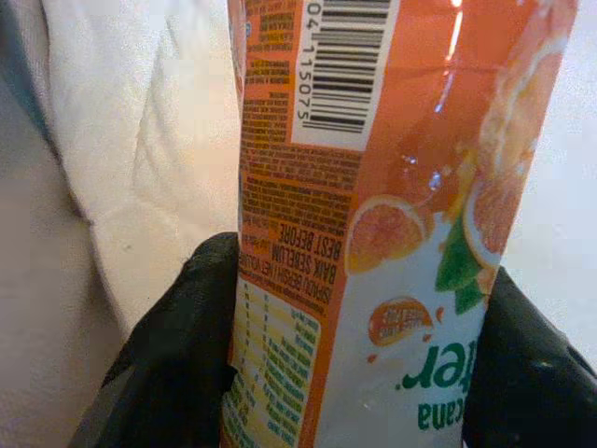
Estimate the distance from the camera to the point at (255, 334).
A) 4 cm
B) 7 cm
B)
Compute the norm of the vector from the orange juice pack @ (372, 214) to the point at (230, 341).
A) 6 cm
B) 4 cm
B)
Judging from the image, how far is the point at (263, 80) from the point at (264, 337)?
A) 4 cm
B) 6 cm
A)
Tell me how far into the scene the point at (292, 21) sits, measured from the camera.
A) 22 cm
B) 11 cm
C) 6 cm
C)
How far is the orange juice pack @ (372, 214) from me, looking through this camera?
A) 9 cm
B) 6 cm
B)
How far is the point at (232, 394) from the point at (292, 21)?
A) 7 cm
B) 28 cm
C) 3 cm
D) 13 cm
A)
